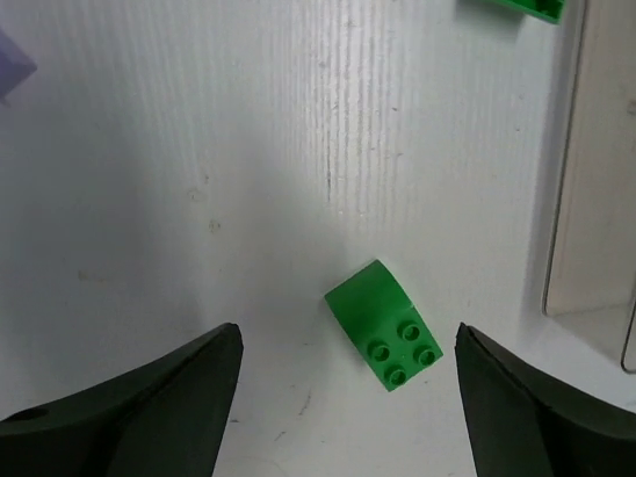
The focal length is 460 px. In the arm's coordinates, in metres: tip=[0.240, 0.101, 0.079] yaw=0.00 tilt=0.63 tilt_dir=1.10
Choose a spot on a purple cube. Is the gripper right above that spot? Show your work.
Purple cube: pixel (14, 66)
Going straight down, the gripper lands at: (306, 274)
Error right in the picture ~ -0.099 m
Error up in the picture ~ 0.084 m
Picture right, in the arm's axes = (cos(yaw), sin(yaw)) = (cos(0.00), sin(0.00)) = (1.000, 0.000)
Picture up, in the arm's axes = (-sin(yaw), cos(yaw)) = (0.000, 1.000)
Move = error right * picture right + error up * picture up = -0.099 * (1.000, 0.000) + 0.084 * (0.000, 1.000) = (-0.099, 0.084) m
New position = tip + move = (0.240, 0.101) + (-0.099, 0.084) = (0.141, 0.185) m
Length of the move = sqrt((-0.099)**2 + 0.084**2) = 0.130 m
Lined up (within 0.02 m)? 0.130 >= 0.02, so no
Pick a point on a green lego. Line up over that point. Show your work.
Green lego: pixel (373, 308)
Going straight down, the gripper lands at: (306, 274)
Error right in the picture ~ 0.024 m
Error up in the picture ~ -0.010 m
Picture right, in the arm's axes = (cos(yaw), sin(yaw)) = (cos(0.00), sin(0.00)) = (1.000, 0.000)
Picture up, in the arm's axes = (-sin(yaw), cos(yaw)) = (0.000, 1.000)
Move = error right * picture right + error up * picture up = 0.024 * (1.000, 0.000) + (-0.010) * (0.000, 1.000) = (0.024, -0.010) m
New position = tip + move = (0.240, 0.101) + (0.024, -0.010) = (0.264, 0.091) m
Length of the move = sqrt(0.024**2 + (-0.010)**2) = 0.026 m
Lined up to begin with (within 0.02 m)? 0.026 >= 0.02, so no
